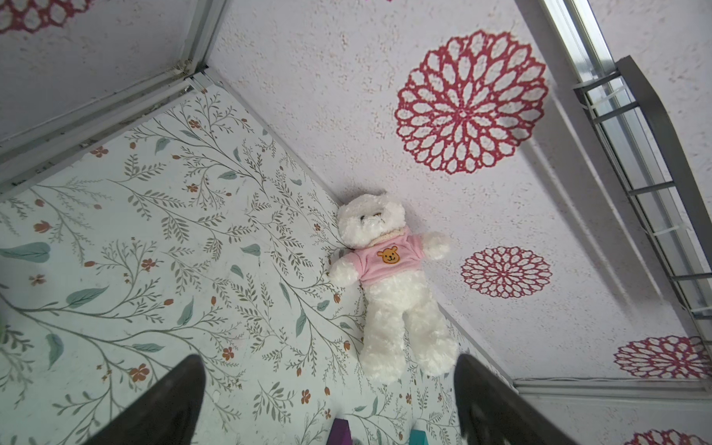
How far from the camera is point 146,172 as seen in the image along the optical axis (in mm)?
309

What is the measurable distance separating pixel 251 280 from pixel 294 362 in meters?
0.12

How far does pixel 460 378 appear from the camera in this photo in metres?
0.09

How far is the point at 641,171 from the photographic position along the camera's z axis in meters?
0.38

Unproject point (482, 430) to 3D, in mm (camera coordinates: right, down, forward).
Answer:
(37, 57, 80)

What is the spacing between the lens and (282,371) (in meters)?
0.34

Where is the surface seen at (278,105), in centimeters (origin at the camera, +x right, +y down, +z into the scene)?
(-15.1, -21.0, 48.6)

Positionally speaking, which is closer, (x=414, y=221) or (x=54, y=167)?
(x=54, y=167)

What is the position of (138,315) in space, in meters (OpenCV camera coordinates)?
(-0.231, 0.092, 0.258)

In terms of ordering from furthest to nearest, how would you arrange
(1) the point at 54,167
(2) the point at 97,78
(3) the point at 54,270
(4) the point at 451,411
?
(4) the point at 451,411 → (2) the point at 97,78 → (1) the point at 54,167 → (3) the point at 54,270

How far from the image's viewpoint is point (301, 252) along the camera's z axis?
437 mm

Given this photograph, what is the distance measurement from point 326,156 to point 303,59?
0.548 feet

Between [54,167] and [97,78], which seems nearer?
[54,167]

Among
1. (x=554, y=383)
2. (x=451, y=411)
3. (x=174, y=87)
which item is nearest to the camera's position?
(x=174, y=87)

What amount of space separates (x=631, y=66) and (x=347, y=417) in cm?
53.1

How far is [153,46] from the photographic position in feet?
1.20

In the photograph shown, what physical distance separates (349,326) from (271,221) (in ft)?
0.71

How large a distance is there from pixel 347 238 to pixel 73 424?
39.2cm

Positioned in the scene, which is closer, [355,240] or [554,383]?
[355,240]

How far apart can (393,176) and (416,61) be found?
0.632ft

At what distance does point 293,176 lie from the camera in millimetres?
487

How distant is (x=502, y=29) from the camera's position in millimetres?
345

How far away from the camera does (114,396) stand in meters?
0.23
